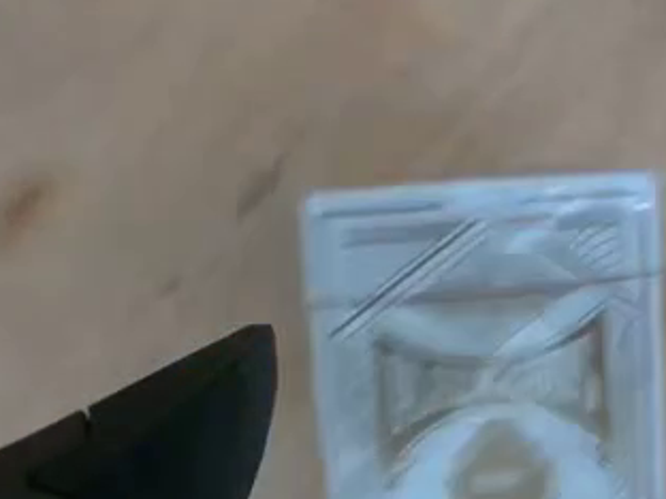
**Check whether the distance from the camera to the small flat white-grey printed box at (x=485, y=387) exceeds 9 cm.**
yes

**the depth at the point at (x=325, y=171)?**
14.3 cm

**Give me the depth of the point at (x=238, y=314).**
14.8 cm

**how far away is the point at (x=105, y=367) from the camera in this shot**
15.1 cm

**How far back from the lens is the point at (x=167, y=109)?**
14.3 cm

